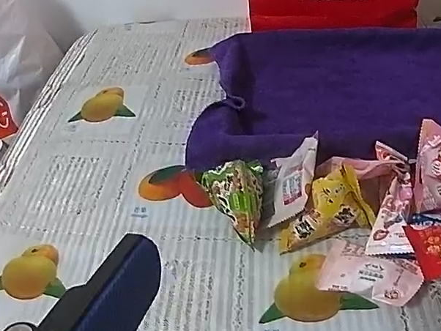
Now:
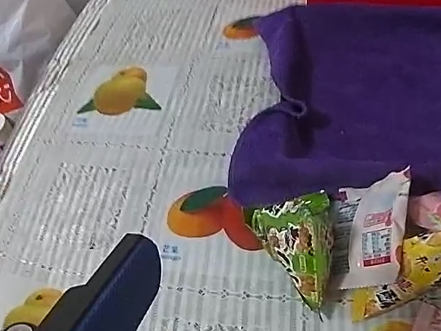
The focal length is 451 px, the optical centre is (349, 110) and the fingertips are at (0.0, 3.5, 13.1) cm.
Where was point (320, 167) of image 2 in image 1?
[255, 140]
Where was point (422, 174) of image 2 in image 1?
[334, 143]
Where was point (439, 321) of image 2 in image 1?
[348, 250]
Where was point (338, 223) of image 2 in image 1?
[268, 181]
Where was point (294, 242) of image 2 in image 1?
[229, 186]
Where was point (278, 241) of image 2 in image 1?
[219, 189]
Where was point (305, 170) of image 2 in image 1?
[244, 145]
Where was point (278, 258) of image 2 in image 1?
[220, 204]
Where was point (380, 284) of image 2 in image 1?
[296, 216]
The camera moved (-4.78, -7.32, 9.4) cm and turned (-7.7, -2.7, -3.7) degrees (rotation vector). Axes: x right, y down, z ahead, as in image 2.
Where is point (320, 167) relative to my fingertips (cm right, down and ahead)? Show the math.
Match in image 1: (255, 140)
Lens distortion: small
Without the rotation = (255, 140) rotated by (7.7, 2.7, 3.7) degrees = (277, 74)
Parallax in y = 74 - 167 = -93 px
Pixels from centre = 74 - 110 = -36 px
Depth = (focal length * move down - pixels from centre * move ahead) / parallax = (451 * (-7.32) - (-36) * 9.4) / (-93) = (-3301.32 - (-338.4)) / (-93) = -2962.92 / (-93) = 31.9 cm
Right of the camera = (x - centre x) * depth / focal length = (320 - 349) * 31.9 / 451 = -2.1 cm
Down from the camera = (y - centre y) * depth / focal length = (167 - 110) * 31.9 / 451 = 4.0 cm
From the fingertips = (right, down, depth) - fingertips = (-2.1, 4.0, 31.9) - (0.0, 3.5, 13.1) = (-2.1, 0.5, 18.8) cm
Between the fingers? no
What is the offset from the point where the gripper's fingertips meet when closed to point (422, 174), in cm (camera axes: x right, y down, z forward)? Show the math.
Match in image 1: (334, 143)
Lens distortion: small
Without the rotation = (334, 143) rotated by (7.7, 2.7, 3.7) degrees = (355, 82)
Parallax in y = 82 - 174 = -92 px
Pixels from centre = 82 - 110 = -28 px
Depth = (focal length * move down - pixels from centre * move ahead) / parallax = (451 * (-7.32) - (-28) * 9.4) / (-92) = (-3301.32 - (-263.2)) / (-92) = -3038.12 / (-92) = 33.0 cm
Right of the camera = (x - centre x) * depth / focal length = (422 - 349) * 33.0 / 451 = 5.3 cm
Down from the camera = (y - centre y) * depth / focal length = (174 - 110) * 33.0 / 451 = 4.7 cm
From the fingertips = (right, down, depth) - fingertips = (5.3, 4.7, 33.0) - (0.0, 3.5, 13.1) = (5.3, 1.2, 19.9) cm
Between the fingers? no
